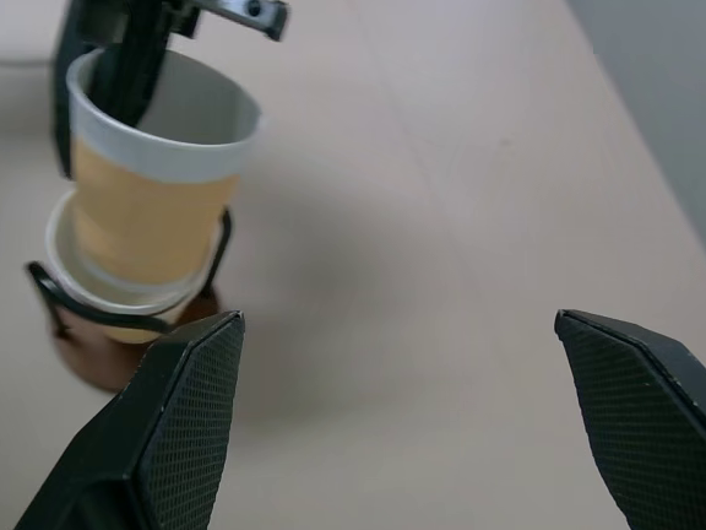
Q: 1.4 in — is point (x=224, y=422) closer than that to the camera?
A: No
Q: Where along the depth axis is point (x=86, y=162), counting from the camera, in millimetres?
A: ~171 mm
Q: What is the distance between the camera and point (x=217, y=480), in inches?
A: ~3.3 in
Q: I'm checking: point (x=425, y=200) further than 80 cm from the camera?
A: No
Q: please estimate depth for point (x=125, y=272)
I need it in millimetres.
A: ~208 mm
